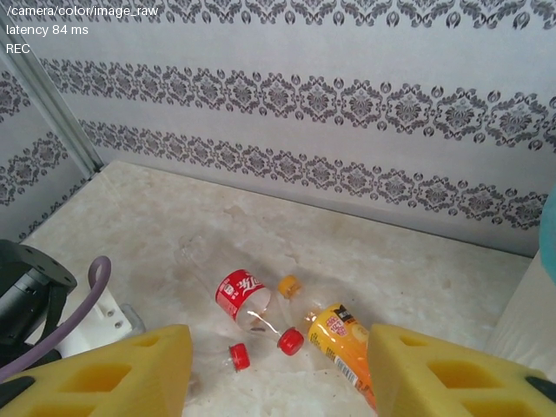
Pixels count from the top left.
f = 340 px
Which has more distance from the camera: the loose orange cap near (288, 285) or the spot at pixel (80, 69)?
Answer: the spot at pixel (80, 69)
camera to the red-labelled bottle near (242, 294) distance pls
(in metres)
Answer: 0.442 m
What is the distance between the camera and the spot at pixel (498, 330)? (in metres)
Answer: 0.363 m
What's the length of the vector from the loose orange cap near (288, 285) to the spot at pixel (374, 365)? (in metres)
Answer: 0.379 m
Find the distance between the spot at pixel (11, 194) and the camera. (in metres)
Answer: 0.685 m
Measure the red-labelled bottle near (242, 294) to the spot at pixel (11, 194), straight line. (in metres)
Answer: 0.569 m
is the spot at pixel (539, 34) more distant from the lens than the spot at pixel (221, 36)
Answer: nope
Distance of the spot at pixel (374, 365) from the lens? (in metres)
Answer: 0.089 m
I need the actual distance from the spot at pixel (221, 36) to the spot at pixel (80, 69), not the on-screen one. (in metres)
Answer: 0.329 m
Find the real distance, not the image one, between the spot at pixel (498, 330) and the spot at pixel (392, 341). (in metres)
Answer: 0.367 m
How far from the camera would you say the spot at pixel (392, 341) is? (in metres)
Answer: 0.079 m
